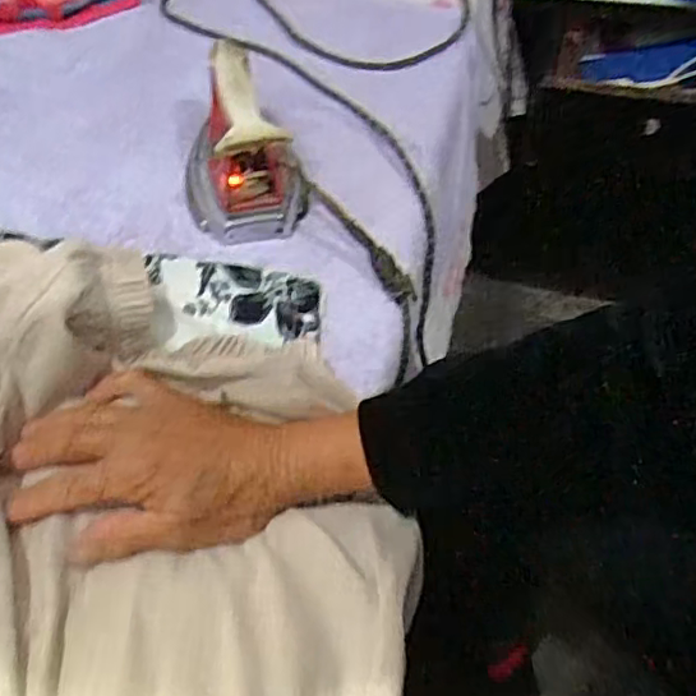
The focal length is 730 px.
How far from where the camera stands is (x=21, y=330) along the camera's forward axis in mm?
408

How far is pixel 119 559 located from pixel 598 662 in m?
0.625

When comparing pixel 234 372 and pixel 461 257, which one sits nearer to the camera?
pixel 234 372

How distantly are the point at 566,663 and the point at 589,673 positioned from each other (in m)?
0.024

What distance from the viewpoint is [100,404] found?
43.4cm

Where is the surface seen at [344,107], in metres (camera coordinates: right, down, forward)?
(-0.005, -0.217, 0.649)

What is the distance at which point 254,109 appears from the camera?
526 millimetres

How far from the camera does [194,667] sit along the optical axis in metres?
0.352

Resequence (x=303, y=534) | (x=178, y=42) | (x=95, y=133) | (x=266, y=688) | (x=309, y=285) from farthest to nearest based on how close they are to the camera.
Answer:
(x=178, y=42) > (x=95, y=133) > (x=309, y=285) > (x=303, y=534) > (x=266, y=688)

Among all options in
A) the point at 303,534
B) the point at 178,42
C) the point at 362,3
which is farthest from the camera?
the point at 362,3

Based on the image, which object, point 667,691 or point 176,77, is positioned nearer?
point 176,77

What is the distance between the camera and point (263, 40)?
27.93 inches

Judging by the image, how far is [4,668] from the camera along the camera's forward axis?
1.077ft

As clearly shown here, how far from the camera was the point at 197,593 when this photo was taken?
37.4 cm

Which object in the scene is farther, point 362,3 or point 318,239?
point 362,3

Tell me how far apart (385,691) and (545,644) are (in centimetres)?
52.0

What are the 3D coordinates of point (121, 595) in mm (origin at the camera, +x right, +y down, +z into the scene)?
(-120, 130, 382)

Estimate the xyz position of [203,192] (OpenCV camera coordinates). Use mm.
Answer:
(-114, -122, 554)

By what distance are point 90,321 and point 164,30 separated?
0.421 metres

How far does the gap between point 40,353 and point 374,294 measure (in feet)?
0.772

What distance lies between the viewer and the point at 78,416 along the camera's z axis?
1.401ft

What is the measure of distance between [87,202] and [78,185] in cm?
1.9

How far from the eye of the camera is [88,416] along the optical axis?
425 millimetres
